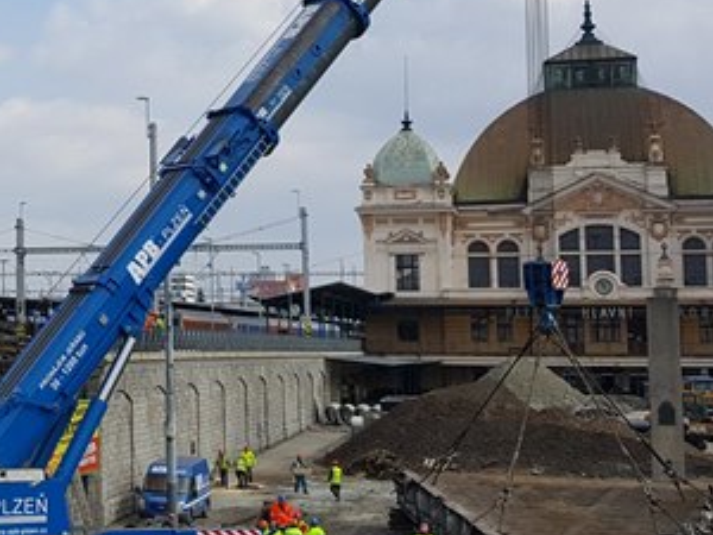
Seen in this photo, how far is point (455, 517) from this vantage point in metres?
27.1

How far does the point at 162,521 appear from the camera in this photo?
30.0m

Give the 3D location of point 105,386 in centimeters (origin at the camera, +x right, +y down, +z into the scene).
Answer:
(-442, 210, 2125)

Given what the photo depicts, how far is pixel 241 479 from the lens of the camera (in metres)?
45.1

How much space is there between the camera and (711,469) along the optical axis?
48.2m

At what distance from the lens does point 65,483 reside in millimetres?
20133

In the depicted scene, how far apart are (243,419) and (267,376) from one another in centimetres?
537

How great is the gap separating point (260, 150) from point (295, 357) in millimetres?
46402

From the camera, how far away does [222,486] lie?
45831mm

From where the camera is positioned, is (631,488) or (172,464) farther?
(631,488)

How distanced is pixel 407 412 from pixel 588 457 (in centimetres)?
971

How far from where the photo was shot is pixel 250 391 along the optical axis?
184 feet

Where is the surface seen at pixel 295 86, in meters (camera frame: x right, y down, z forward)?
(-1.13, -3.34, 22.55)

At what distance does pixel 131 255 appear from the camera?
20491 millimetres

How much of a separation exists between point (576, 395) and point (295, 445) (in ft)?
47.3

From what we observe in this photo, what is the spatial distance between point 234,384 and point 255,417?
16.6ft

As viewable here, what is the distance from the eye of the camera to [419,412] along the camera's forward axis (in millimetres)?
55487

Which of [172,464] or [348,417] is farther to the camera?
[348,417]

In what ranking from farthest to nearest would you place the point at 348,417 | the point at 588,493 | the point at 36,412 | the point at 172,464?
the point at 348,417 → the point at 588,493 → the point at 172,464 → the point at 36,412

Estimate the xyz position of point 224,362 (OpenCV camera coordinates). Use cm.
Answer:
(-552, 398, 5076)

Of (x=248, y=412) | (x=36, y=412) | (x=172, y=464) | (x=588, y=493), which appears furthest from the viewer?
(x=248, y=412)

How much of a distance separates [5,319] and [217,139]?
18.1 metres
